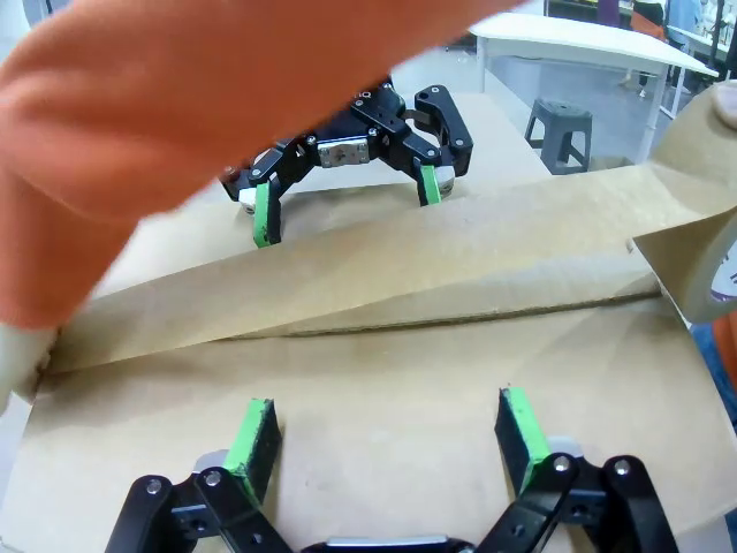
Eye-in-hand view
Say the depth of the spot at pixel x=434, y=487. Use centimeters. roughly 12.6 cm
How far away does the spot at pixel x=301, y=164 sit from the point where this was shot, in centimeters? roughly 25.0 cm
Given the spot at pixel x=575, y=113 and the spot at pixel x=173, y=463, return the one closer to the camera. the spot at pixel x=173, y=463
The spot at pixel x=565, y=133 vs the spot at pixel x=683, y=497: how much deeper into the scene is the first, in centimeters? roughly 161.9 cm
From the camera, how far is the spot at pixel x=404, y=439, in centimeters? roughly 14.5 cm
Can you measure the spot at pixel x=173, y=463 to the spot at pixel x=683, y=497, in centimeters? roughly 19.8 cm
